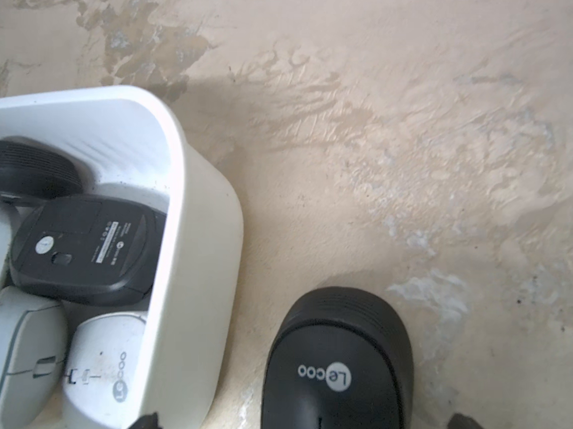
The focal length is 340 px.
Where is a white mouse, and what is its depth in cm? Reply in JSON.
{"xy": [14, 369], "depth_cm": 15.0}
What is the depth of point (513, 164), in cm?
14.5
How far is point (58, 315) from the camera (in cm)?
18.2
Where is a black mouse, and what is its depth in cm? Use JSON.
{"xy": [338, 382], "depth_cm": 12.3}
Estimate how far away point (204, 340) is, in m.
0.146
